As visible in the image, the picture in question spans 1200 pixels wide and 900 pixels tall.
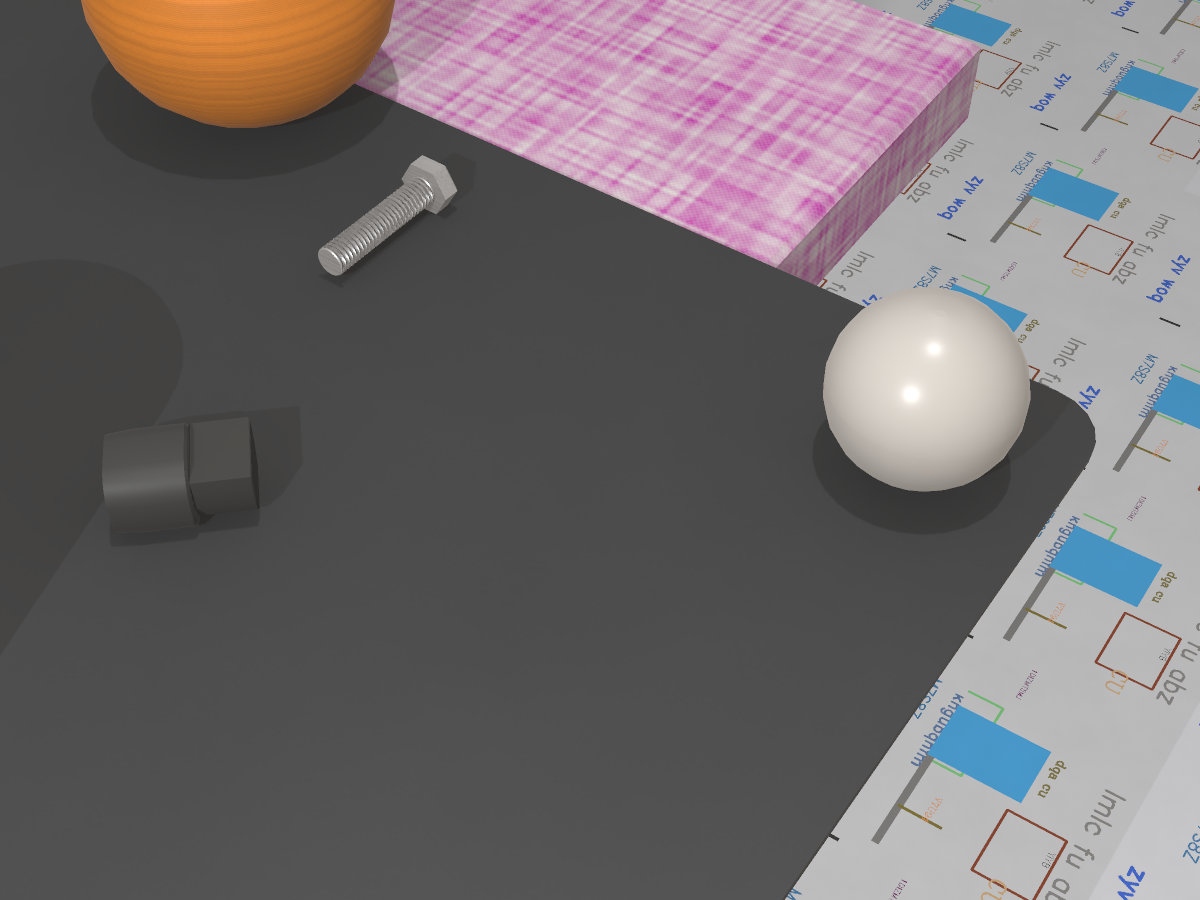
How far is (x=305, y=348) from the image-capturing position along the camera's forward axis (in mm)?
409

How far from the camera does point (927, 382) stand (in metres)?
0.35

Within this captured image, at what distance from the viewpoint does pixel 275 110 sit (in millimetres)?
443

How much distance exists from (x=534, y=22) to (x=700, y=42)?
0.159 ft

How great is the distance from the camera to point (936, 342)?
0.35 metres

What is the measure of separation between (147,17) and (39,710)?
174mm

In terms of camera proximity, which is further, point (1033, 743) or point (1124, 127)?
point (1124, 127)

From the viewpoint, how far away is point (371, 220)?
0.43 m

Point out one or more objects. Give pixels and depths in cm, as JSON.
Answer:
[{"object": "bolt", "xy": [390, 214], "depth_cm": 42.8}]

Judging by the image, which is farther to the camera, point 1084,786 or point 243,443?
point 1084,786

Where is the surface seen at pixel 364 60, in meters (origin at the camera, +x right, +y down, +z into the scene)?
(-0.060, -0.099, 0.449)

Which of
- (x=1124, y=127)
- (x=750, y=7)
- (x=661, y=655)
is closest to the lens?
(x=661, y=655)

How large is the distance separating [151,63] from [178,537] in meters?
0.13

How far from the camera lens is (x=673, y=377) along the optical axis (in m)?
0.40

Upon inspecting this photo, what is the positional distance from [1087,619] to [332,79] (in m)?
0.91

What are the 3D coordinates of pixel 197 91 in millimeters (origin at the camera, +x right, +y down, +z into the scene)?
(-99, -88, 433)

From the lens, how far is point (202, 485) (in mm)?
359

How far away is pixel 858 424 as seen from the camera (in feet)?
1.17
